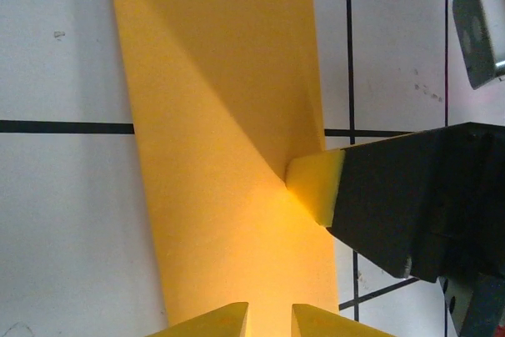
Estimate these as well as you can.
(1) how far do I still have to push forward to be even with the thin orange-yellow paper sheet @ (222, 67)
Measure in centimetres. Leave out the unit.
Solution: 8.6
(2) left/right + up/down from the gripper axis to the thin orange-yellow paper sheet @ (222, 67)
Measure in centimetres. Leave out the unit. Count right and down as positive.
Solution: [-2.1, -6.0]
